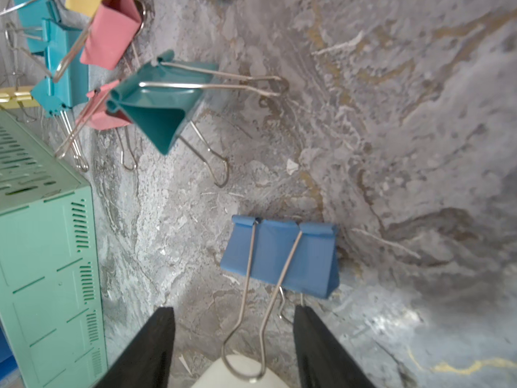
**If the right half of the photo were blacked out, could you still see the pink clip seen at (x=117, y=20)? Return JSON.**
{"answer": "yes"}

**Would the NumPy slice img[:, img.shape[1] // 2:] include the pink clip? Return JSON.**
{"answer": "no"}

